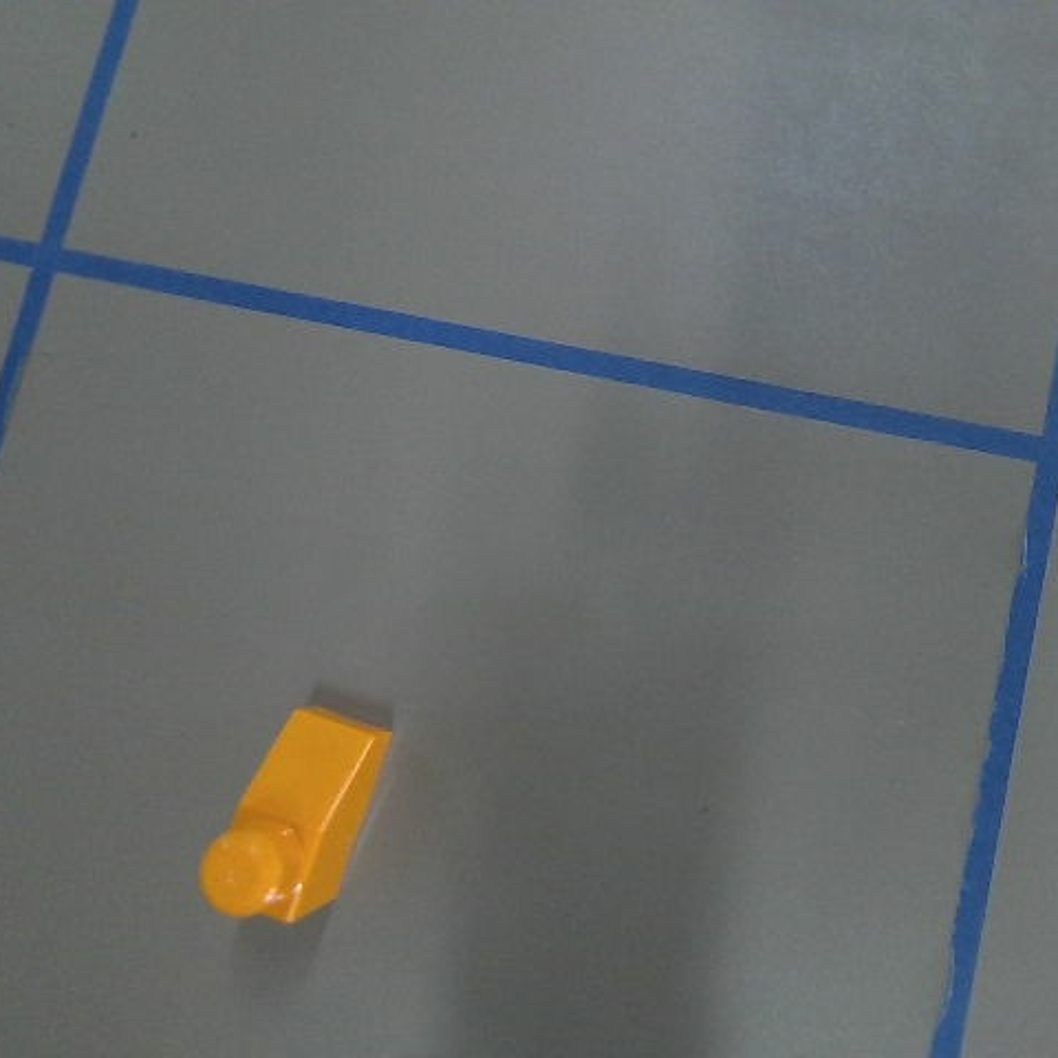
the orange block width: 4.2 centimetres
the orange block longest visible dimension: 7.0 centimetres
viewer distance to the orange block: 32.2 centimetres
